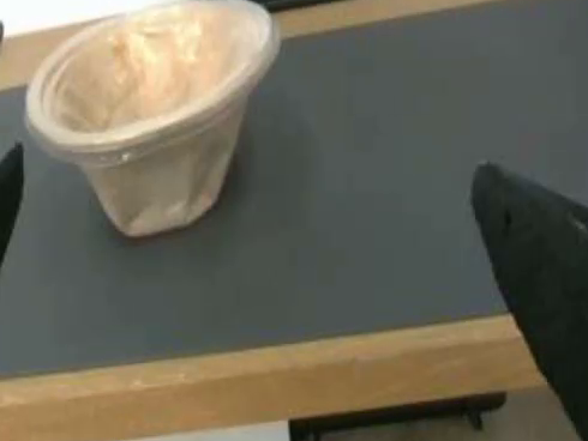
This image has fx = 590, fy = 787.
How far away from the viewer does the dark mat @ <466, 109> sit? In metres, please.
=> 0.423
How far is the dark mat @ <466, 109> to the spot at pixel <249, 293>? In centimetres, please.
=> 20.8
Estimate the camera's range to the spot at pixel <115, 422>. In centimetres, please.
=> 26.2
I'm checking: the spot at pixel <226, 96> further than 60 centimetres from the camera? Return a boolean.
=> false
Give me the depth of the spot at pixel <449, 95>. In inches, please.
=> 17.5
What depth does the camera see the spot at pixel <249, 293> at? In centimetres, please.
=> 29.5
